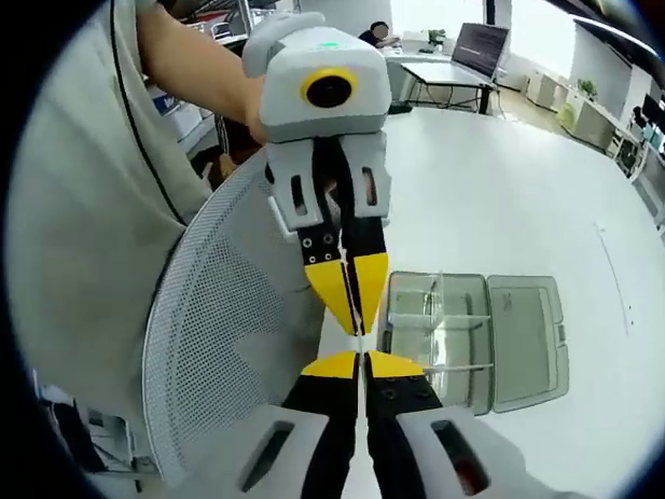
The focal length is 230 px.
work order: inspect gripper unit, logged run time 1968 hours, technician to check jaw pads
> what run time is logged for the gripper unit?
the logged run time is 1968 hours.
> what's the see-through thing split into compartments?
a clear plastic box with its lid open
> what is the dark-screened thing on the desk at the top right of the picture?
it's a computer monitor.
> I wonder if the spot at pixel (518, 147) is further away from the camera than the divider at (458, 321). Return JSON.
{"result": true}
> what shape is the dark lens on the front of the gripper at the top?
round
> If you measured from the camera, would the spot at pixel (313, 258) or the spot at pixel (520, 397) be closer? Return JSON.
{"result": "spot at pixel (313, 258)"}
